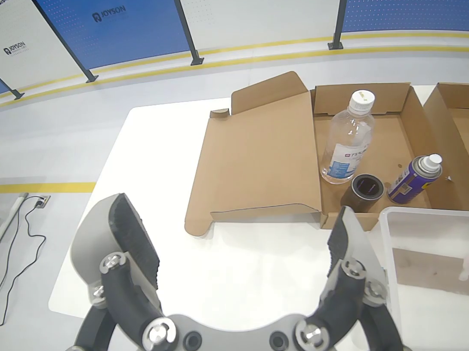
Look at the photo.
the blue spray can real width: 43 mm
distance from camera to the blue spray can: 314 mm
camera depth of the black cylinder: 343 mm
